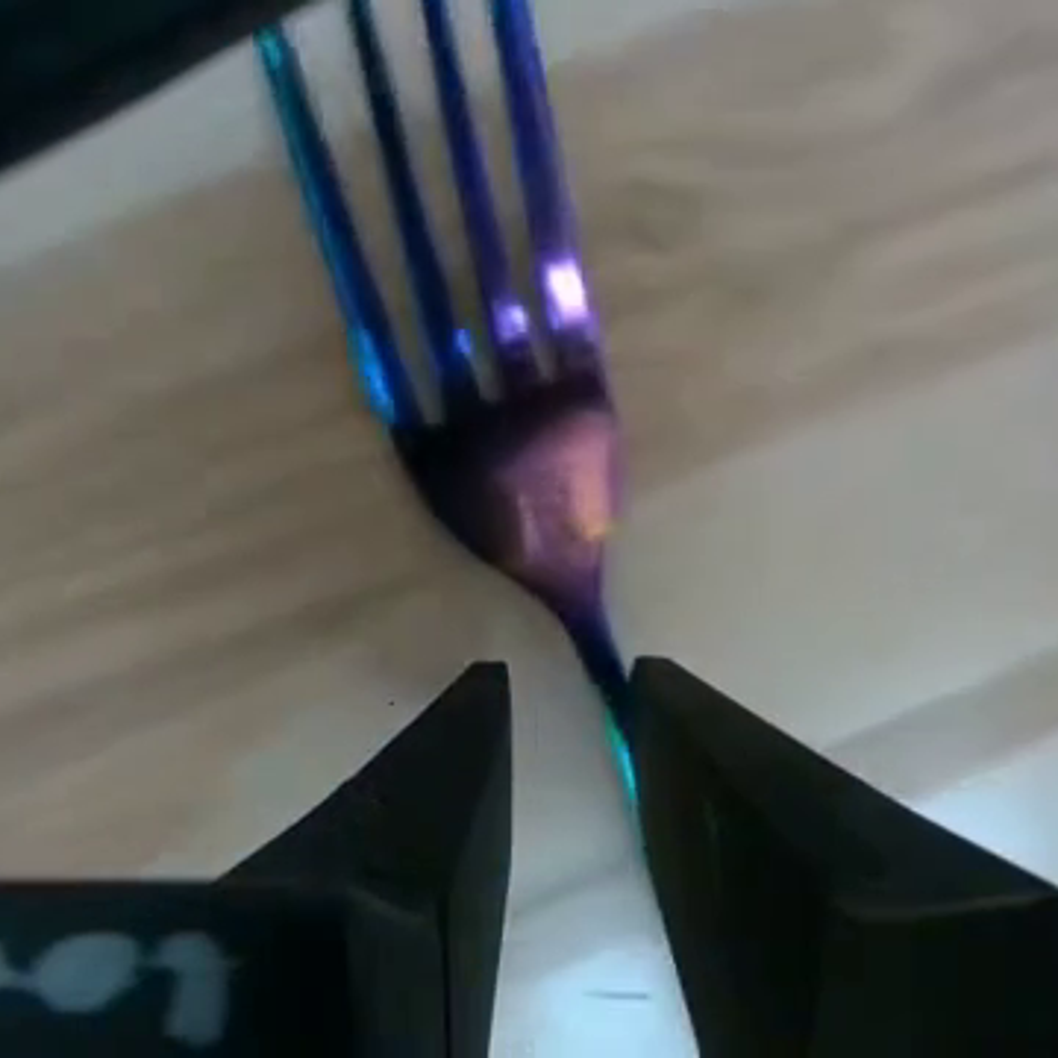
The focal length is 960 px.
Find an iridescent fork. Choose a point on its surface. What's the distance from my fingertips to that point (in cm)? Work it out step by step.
Where the fingertips would meet: pixel (583, 705), depth ~ 11.0 cm
Iridescent fork: pixel (509, 451), depth ~ 9.9 cm
Forward = object depth - fingertip depth = 9.9 - 11.0 = -1.1 cm
Right of the fingertips ~ -0.9 cm
Down from the fingertips ~ -2.8 cm
Total distance = sqrt(forward**2 + right**2 + down**2) = sqrt((-1.1)**2 + (-0.9)**2 + (-2.8)**2) = 3.1 cm
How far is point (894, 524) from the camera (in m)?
0.111
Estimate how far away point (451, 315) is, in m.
0.094
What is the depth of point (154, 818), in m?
0.106
